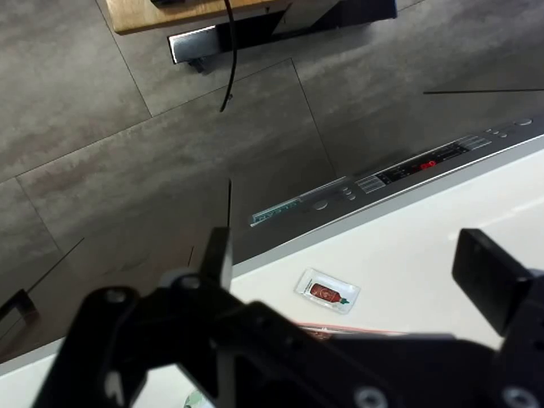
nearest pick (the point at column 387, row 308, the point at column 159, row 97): the point at column 387, row 308
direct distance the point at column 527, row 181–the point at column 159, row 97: 1070 millimeters
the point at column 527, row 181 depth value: 496 millimeters
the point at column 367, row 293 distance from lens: 511 millimeters
